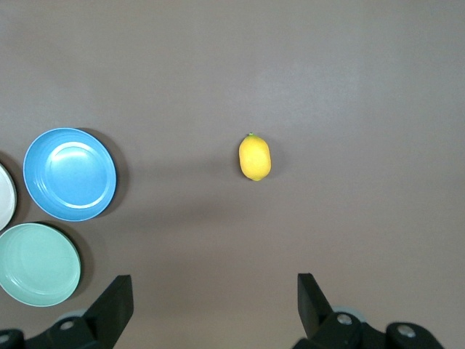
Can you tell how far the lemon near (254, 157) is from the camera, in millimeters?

I'd say 526 mm.

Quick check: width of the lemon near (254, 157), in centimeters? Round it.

6 cm or so.

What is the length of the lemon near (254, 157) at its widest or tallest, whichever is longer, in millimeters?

88 mm end to end.

